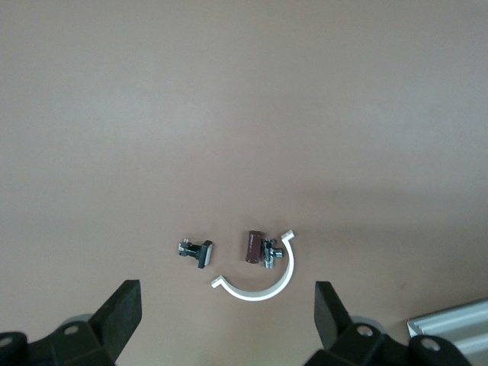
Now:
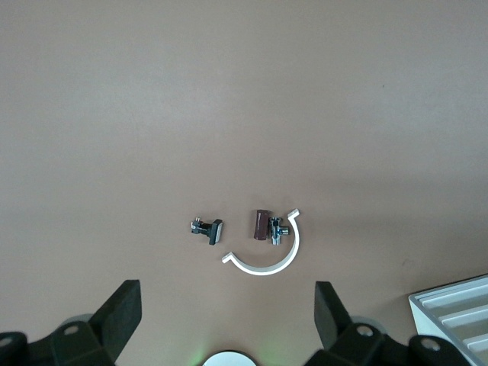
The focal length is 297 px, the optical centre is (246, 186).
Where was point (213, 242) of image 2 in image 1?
[202, 265]
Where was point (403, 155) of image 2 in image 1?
[401, 174]
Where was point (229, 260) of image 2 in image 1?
[219, 284]
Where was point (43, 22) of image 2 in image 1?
[24, 30]
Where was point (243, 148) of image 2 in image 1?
[235, 165]
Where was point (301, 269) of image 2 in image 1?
[295, 294]
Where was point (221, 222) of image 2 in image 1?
[211, 243]
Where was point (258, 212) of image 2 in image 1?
[251, 233]
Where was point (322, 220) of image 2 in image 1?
[318, 242]
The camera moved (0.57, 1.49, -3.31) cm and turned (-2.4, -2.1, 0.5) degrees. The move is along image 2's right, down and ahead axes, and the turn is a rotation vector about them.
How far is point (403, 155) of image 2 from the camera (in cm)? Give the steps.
Same point in image 1: (401, 174)
Lens distortion: small
Corrected for the turn = (401, 174) rotated by (2.4, 2.1, -0.5) degrees = (415, 160)
Disparity in x = 415 − 403 = 12 px
Pixels from centre = 415 − 246 = 169 px
Depth = (focal length × move right − pixels from centre × move ahead) ÷ disparity = (297 × 0.57 − 169 × (-3.31)) ÷ 12 = (169.29 − (-559.39)) ÷ 12 = 728.68 ÷ 12 = 60.7 cm
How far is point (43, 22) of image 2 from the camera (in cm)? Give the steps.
Same point in image 1: (24, 30)
Lens distortion: small
Corrected for the turn = (24, 30) rotated by (2.4, 2.1, -0.5) degrees = (34, 20)
Disparity in x = 34 − 43 = -9 px, too small to triangulate
Depth by eye ≈ 59.3 cm
